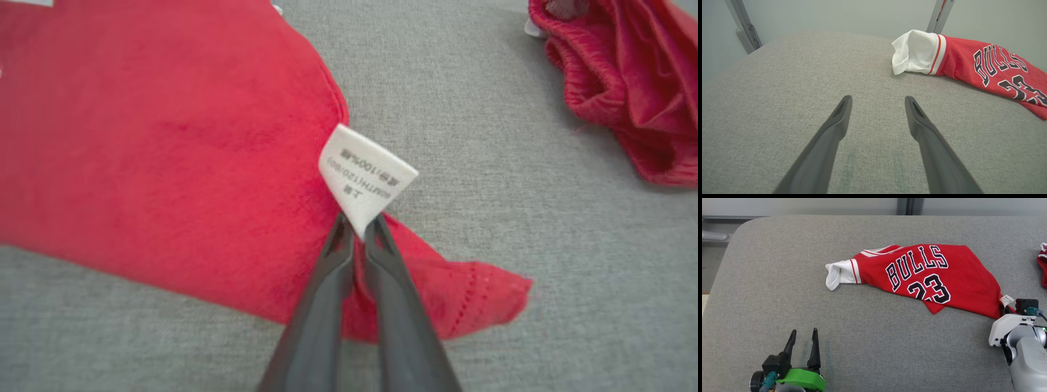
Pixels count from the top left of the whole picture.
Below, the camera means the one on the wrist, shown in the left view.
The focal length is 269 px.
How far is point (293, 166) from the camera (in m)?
0.100
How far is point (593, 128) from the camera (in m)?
0.138
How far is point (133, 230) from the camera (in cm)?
8.5
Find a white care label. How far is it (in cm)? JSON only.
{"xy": [366, 174], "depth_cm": 7.6}
